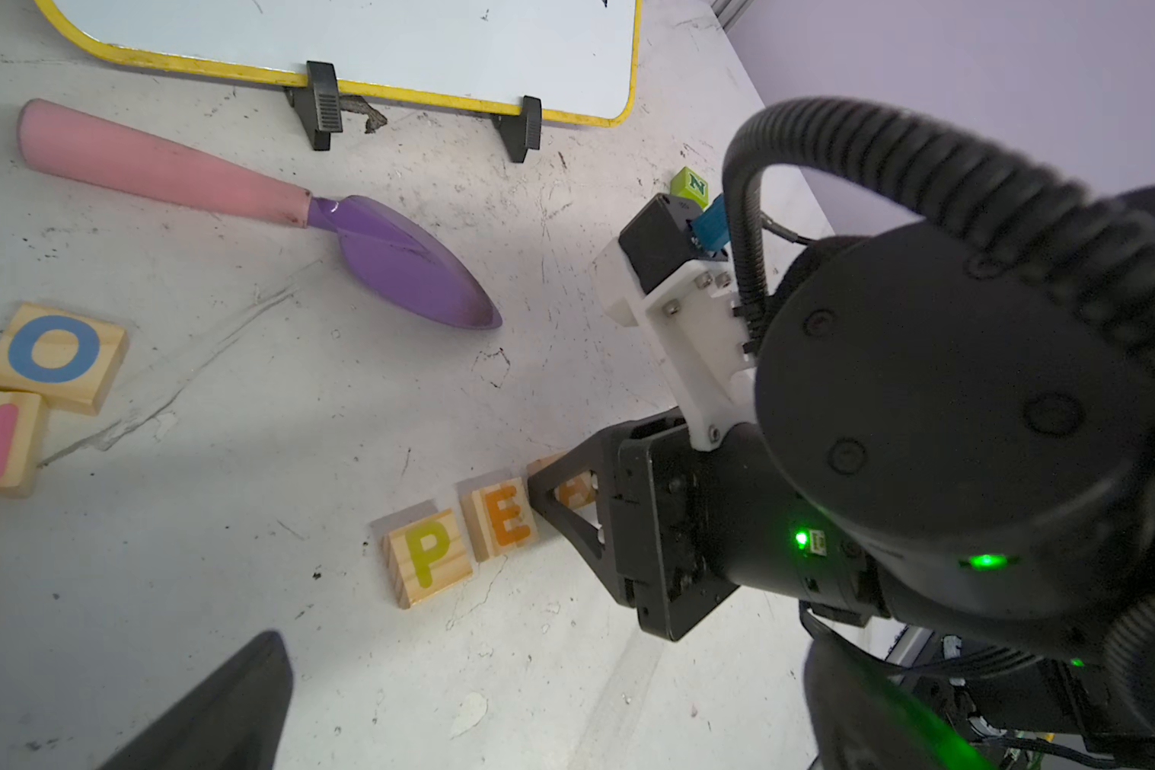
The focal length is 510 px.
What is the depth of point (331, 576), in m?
0.21
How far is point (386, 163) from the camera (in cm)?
30.8
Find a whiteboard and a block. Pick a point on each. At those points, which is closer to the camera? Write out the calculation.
Whiteboard: pixel (437, 14), depth ≈ 30.0 cm
Block: pixel (56, 356), depth ≈ 17.7 cm
Compare the depths: 17.7 < 30.0
Answer: block
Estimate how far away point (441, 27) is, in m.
0.30
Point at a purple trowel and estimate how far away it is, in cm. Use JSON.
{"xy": [71, 144], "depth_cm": 19.9}
